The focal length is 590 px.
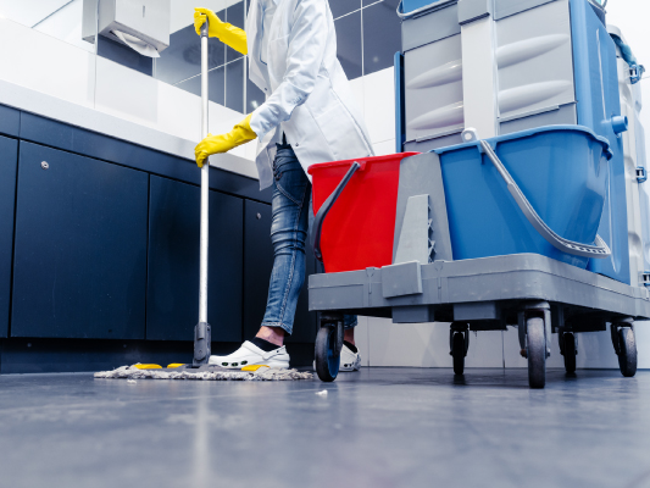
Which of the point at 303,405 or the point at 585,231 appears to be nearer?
the point at 303,405

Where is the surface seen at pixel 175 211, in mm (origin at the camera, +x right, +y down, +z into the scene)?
(-489, -105, 1889)

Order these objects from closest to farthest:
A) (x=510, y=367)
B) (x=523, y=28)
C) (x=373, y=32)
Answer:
(x=523, y=28) < (x=510, y=367) < (x=373, y=32)

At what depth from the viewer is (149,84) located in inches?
95.1

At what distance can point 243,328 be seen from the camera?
2.07 m

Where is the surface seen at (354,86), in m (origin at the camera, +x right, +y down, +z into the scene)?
(0.14, -0.74, 2.78)

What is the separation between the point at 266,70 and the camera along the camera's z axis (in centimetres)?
182

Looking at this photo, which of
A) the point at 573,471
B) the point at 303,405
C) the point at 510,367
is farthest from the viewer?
the point at 510,367

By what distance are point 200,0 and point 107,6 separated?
3.82 ft

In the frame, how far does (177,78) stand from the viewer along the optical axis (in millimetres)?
2757

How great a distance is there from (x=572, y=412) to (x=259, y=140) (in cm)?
134

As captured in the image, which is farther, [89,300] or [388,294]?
[89,300]

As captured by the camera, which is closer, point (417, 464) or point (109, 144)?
point (417, 464)

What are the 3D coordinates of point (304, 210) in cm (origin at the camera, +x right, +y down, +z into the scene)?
(-6, -9, 162)

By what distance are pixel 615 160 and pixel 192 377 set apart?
1127 mm

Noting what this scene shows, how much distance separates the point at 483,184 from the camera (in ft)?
3.49

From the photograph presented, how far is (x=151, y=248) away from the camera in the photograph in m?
1.82

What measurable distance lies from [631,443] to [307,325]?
2023 millimetres

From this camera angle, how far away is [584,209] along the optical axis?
1037mm

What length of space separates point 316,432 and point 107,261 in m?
1.42

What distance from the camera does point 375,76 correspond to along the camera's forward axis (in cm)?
271

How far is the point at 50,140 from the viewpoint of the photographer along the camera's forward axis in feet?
5.21

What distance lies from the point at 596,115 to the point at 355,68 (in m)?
1.57
